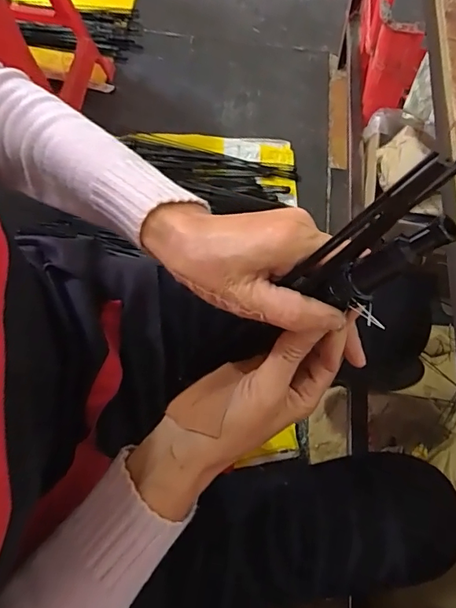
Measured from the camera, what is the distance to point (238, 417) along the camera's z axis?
28.0cm

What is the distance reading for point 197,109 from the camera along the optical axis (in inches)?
52.87

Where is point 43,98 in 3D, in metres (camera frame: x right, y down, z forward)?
(-0.132, -0.157, 0.372)

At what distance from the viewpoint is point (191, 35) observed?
1.385 metres

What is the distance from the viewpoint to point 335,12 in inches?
54.10

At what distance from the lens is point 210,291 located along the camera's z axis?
277 mm

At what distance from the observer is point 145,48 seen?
1376mm

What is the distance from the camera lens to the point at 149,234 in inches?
11.80

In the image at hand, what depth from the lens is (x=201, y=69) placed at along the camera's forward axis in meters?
1.361

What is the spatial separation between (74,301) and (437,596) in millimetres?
806

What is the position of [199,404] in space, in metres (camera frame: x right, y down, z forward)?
(-0.014, 0.062, 0.305)

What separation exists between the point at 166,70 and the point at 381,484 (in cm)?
130.3

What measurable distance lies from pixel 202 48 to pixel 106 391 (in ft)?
4.178

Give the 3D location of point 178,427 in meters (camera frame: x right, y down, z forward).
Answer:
(-0.026, 0.075, 0.303)

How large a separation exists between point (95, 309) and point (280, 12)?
1354mm

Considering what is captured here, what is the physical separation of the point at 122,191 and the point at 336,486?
29.8 centimetres

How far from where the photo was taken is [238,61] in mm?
1353

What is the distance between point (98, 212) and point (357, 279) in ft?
0.625
